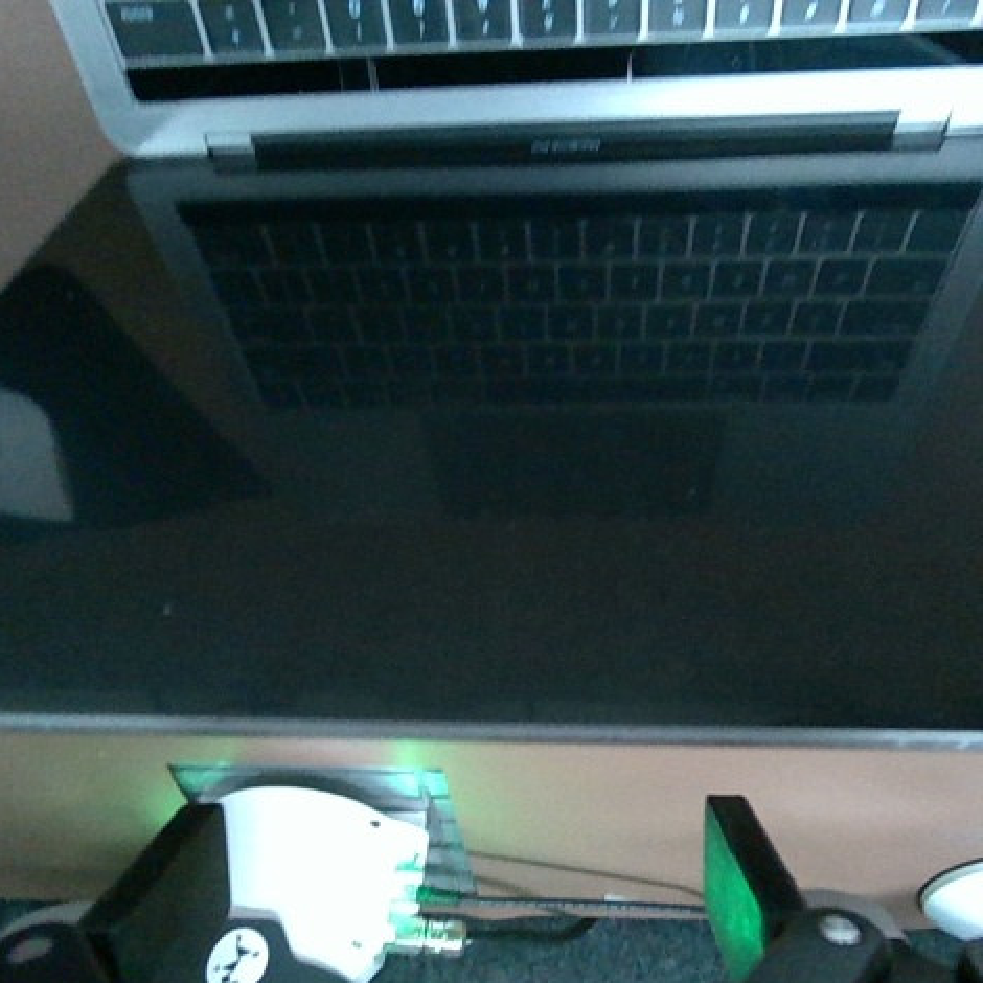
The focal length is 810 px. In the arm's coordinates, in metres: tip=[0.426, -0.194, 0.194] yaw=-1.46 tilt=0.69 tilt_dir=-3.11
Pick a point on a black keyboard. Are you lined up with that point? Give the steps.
Black keyboard: pixel (791, 293)
Going straight down, the gripper lands at: (522, 317)
Gap right in the picture ≈ 0.071 m
Gap up in the picture ≈ 0.060 m
Picture right, in the arm's axes = (cos(yaw), sin(yaw)) = (cos(-1.46), sin(-1.46)) = (0.111, -0.994)
Picture up, in the arm's axes = (-sin(yaw), cos(yaw)) = (0.994, 0.111)
Move = gap right × picture right + gap up × picture up = 0.071 × (0.111, -0.994) + 0.060 × (0.994, 0.111) = (0.068, -0.064) m
Target = tip + move = (0.426, -0.194) + (0.068, -0.064) = (0.494, -0.258) m
Length of the move = √(0.068² + (-0.064)²) = 0.093 m
Lined up (within 0.02 m)? 0.093 ≥ 0.02, so no
